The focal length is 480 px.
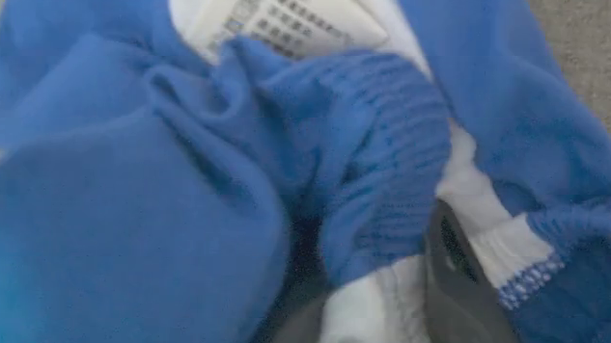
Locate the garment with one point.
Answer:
[513,97]

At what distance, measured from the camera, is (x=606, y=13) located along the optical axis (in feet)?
0.341

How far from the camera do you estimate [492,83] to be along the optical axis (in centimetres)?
8.8

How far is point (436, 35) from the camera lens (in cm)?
8.9

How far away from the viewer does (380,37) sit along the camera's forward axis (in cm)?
9.1

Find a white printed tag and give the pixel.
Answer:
[286, 1]

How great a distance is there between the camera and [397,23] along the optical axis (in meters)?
0.090
